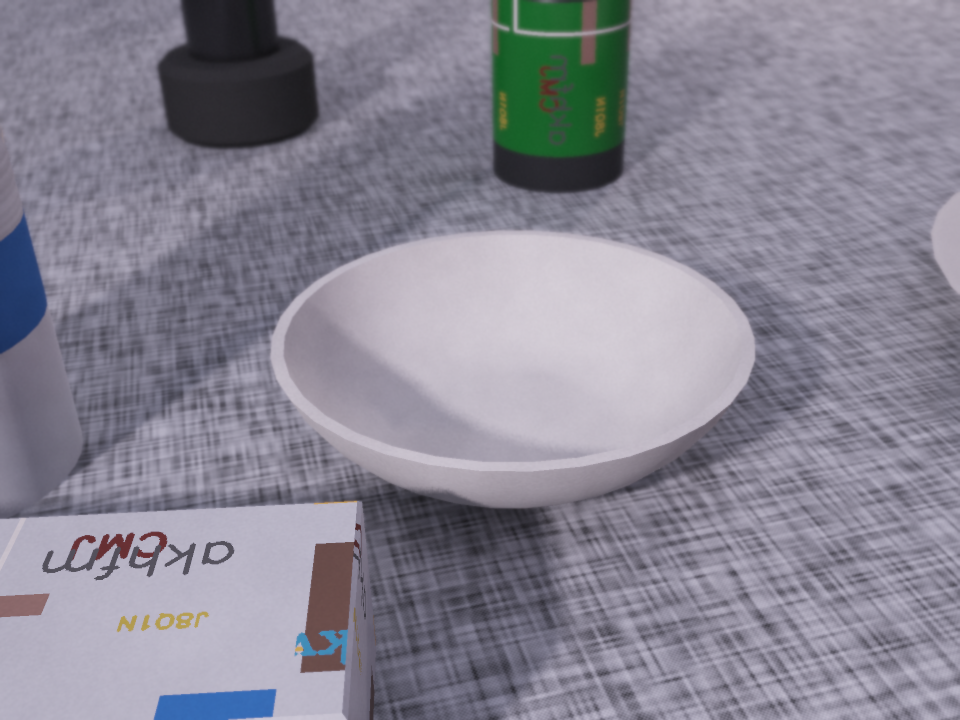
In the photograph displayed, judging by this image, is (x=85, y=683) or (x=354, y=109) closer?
(x=85, y=683)

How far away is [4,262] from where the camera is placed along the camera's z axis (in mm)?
227

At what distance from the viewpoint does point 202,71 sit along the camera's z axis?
0.44 meters

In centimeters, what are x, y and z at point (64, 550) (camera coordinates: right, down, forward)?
(-7.1, 3.2, 17.7)

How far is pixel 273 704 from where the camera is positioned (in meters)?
0.15

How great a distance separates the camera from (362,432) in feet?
0.84

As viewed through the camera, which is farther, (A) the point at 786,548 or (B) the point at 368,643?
(A) the point at 786,548

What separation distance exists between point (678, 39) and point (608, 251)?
0.36 m

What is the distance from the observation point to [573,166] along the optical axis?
15.89 inches

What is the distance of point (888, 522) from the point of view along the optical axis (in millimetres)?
237

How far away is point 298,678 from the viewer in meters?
0.15

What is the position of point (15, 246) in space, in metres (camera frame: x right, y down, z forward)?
(-0.102, -0.025, 0.230)

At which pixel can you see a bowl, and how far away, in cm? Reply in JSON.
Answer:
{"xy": [512, 364], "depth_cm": 29.1}

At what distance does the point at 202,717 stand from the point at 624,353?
0.547 ft

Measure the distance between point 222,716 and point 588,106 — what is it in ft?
0.97

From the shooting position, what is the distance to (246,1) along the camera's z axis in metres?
0.44

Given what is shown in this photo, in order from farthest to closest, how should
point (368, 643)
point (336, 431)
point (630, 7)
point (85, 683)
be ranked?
1. point (630, 7)
2. point (336, 431)
3. point (368, 643)
4. point (85, 683)
